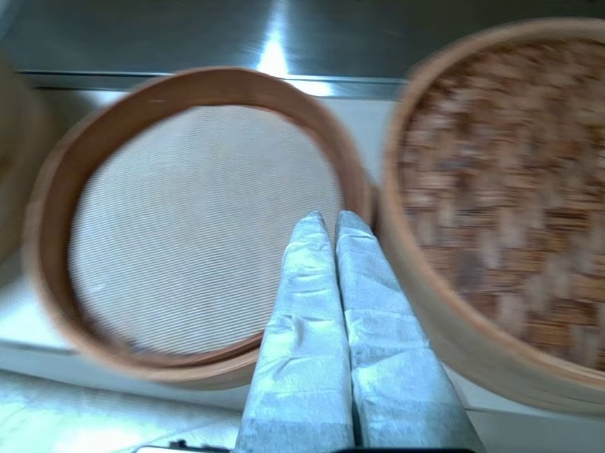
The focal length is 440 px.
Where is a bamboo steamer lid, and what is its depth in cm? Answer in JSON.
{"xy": [560, 190], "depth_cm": 27.6}
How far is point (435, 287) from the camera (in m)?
0.26
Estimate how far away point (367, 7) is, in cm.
51.7
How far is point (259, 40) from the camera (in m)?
0.52
